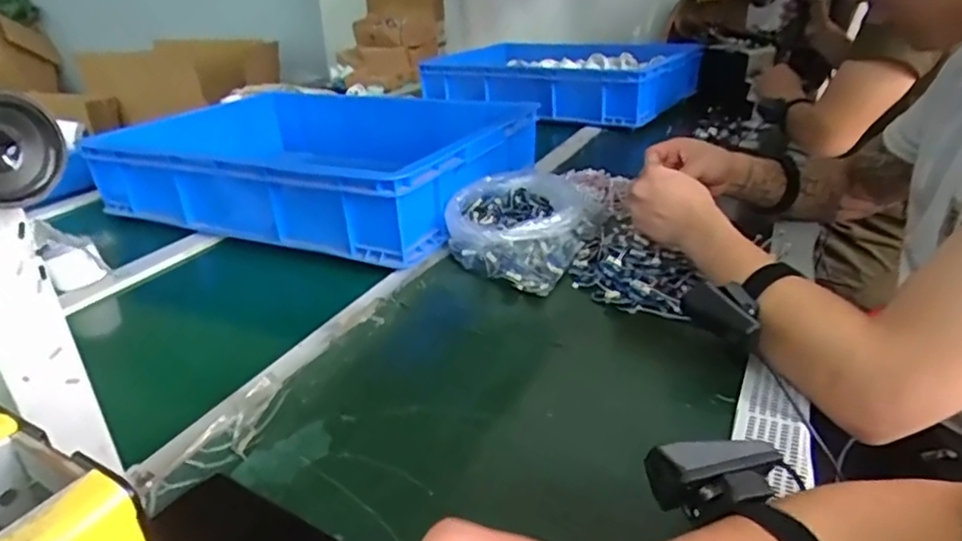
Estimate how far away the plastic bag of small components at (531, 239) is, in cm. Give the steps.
Edge pixels: (451, 198), (580, 248)
Real size ≈ 18.1 cm
Apparent size = √((580 - 451)² + (248 - 198)²) = 138 px
Focal length ≈ 610 px
Distance from the camera = focal length × real size / apparent size = 610 × 18.1 / 138 = 80.0 cm
